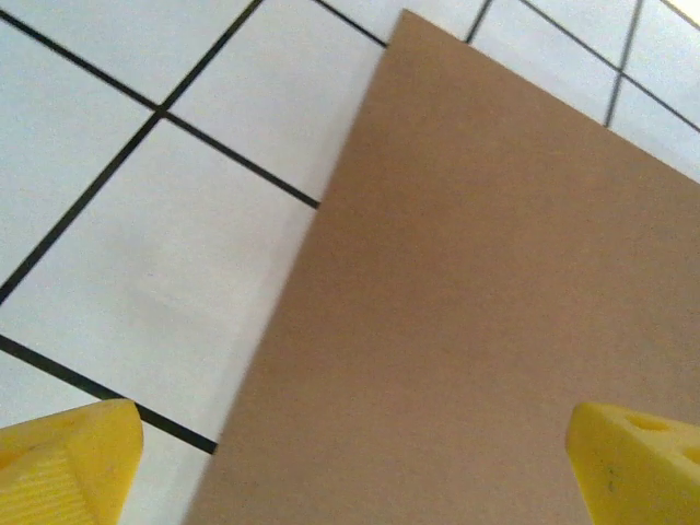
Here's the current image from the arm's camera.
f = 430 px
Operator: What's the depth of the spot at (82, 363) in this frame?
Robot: Looks like 5.5 inches.
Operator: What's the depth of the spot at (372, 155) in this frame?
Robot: Looks like 7.8 inches.
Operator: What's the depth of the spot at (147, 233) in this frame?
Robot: Looks like 6.2 inches.
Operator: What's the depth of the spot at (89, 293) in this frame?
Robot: Looks like 5.8 inches.
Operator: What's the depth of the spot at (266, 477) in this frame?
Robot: Looks like 5.8 inches.
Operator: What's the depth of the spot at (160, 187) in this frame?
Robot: Looks like 6.5 inches.
